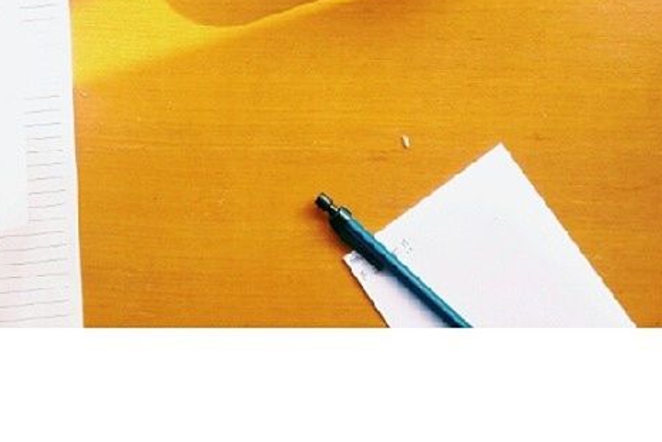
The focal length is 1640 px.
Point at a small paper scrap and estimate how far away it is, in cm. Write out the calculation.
Location: (490, 258)
Opposite edges: (348, 255), (621, 307)
Apparent size = √((621 - 348)² + (307 - 255)²) = 278 px
Real size ≈ 13.1 cm
Distance = focal length × real size / apparent size = 1640 × 13.1 / 278 = 77.3 cm
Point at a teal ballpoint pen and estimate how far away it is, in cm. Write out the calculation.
Location: (385, 260)
Opposite edges: (316, 198), (469, 327)
Apparent size = √((469 - 316)² + (327 - 198)²) = 200 px
Real size ≈ 9.3 cm
Distance = focal length × real size / apparent size = 1640 × 9.3 / 200 = 76.3 cm
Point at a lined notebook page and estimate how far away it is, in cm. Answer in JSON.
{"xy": [47, 106], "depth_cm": 78.0}
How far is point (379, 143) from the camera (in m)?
0.779
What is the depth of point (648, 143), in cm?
78.2
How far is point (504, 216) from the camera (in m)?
0.775
